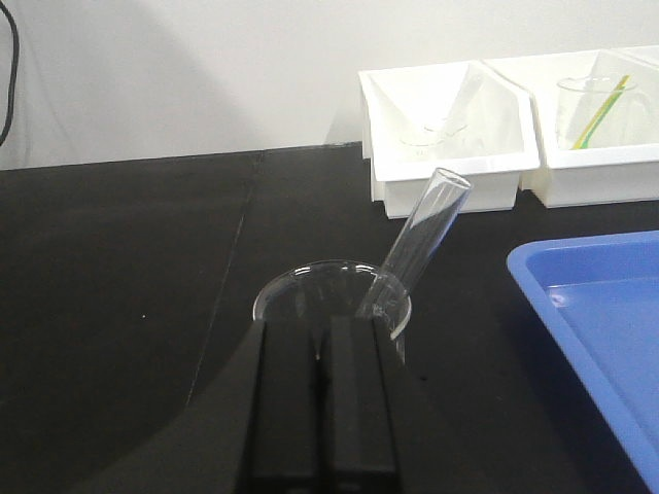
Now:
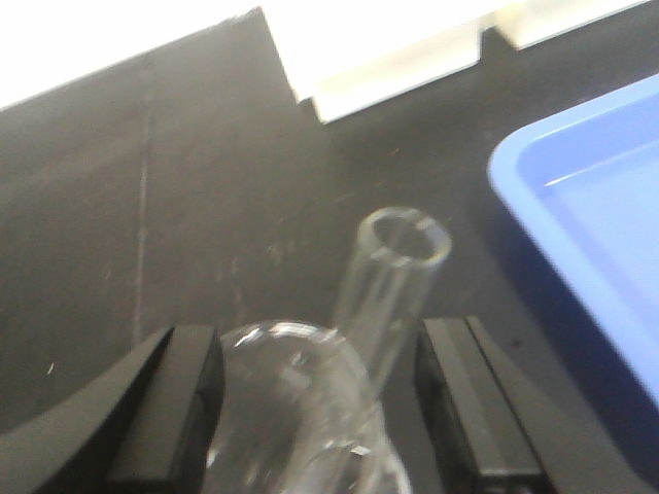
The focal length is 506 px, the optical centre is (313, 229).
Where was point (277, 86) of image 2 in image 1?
[358, 191]
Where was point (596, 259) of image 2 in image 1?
[574, 338]
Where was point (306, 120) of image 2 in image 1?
[375, 214]
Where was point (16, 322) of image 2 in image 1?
[121, 286]
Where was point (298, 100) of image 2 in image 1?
[372, 200]
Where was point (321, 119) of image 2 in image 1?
[387, 215]
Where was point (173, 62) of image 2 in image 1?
[281, 160]
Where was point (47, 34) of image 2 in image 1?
[199, 116]
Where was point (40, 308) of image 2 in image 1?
[143, 281]
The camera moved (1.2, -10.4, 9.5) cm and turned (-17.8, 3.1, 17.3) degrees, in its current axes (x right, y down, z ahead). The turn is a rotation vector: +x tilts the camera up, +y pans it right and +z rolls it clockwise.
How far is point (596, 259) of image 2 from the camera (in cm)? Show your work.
Same point in image 1: (574, 338)
Lens distortion: small
Without the rotation = (574, 338) rotated by (17.8, -3.1, -17.3) degrees = (538, 104)
Parallax in y = 104 - 259 = -155 px
Pixels from centre = 104 - 229 = -125 px
Depth = (focal length × move down - pixels from centre × move ahead) / parallax = (506 × (-10.4) - (-125) × 9.5) / (-155) = (-5262.4 - (-1187.5)) / (-155) = -4074.9 / (-155) = 26.3 cm
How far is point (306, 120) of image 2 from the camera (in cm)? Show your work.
Same point in image 1: (375, 214)
Lens distortion: small
Without the rotation = (375, 214) rotated by (17.8, -3.1, -17.3) degrees = (318, 38)
Parallax in y = 38 - 120 = -82 px
Pixels from centre = 38 - 229 = -191 px
Depth = (focal length × move down - pixels from centre × move ahead) / parallax = (506 × (-10.4) - (-191) × 9.5) / (-82) = (-5262.4 - (-1814.5)) / (-82) = -3447.9 / (-82) = 42.0 cm
